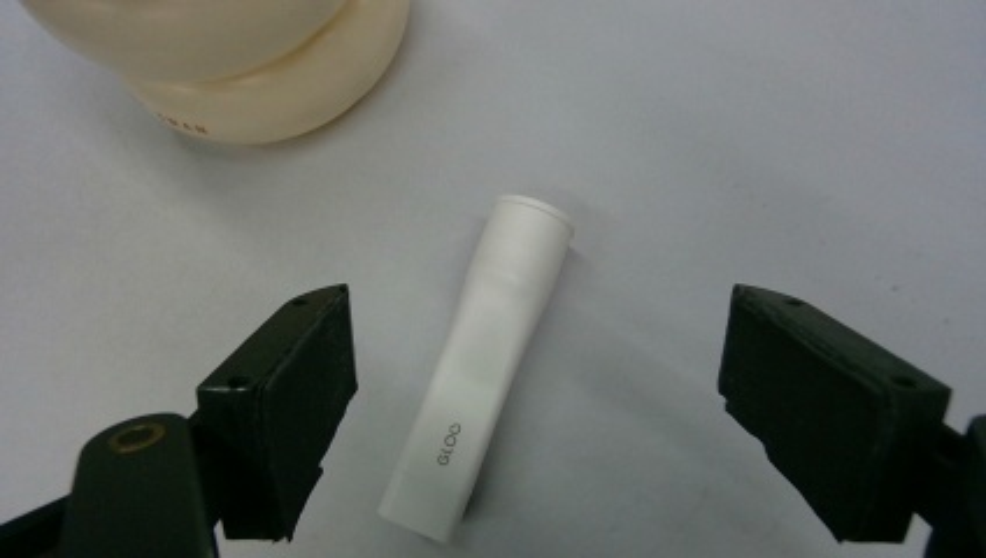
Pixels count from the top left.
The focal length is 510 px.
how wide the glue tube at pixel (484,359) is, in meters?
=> Around 0.020 m across.
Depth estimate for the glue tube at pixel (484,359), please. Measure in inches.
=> Approximately 5.5 in.
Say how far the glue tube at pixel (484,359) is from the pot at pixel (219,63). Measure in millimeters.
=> Estimated: 106 mm.
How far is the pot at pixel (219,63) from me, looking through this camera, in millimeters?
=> 133 mm.
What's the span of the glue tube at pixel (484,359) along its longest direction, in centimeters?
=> It comes to about 9.5 cm.
